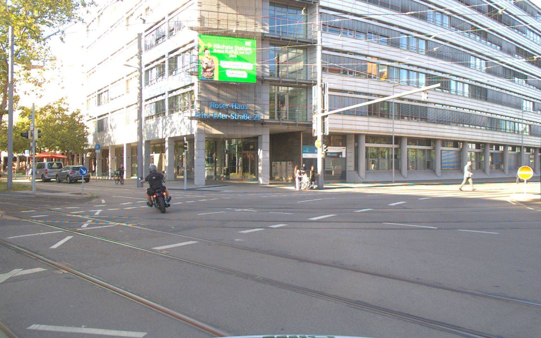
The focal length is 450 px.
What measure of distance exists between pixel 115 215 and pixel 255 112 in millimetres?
22928

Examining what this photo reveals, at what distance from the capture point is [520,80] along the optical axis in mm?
62968

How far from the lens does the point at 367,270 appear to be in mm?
6432

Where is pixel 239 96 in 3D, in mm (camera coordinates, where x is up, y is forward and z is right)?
(5307, 36393, -2823)

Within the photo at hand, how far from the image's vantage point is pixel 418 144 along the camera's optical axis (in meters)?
47.3

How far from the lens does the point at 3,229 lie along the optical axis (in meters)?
10.5

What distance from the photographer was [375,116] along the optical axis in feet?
136

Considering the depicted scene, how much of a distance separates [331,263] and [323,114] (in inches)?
1136

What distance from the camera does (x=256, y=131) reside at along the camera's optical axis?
1451 inches

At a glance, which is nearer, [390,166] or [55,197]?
[55,197]

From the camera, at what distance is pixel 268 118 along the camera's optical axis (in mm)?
37186

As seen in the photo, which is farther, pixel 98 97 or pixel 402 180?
pixel 98 97

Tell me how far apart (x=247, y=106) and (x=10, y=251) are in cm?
2955

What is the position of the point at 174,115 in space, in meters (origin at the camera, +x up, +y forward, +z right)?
(4.13, 39.03, -8.61)

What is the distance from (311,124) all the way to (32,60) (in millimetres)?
21220

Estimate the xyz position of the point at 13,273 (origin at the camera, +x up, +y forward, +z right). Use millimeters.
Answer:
(-1393, 6218, -3576)

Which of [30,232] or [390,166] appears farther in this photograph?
[390,166]

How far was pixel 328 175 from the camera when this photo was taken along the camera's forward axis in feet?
136

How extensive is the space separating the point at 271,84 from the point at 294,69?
3258 millimetres

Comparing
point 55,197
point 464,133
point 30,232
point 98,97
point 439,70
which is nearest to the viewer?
point 30,232

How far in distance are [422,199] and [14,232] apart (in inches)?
603

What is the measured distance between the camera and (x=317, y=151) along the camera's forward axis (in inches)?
1600

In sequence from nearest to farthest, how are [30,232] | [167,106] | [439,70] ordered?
[30,232] → [167,106] → [439,70]
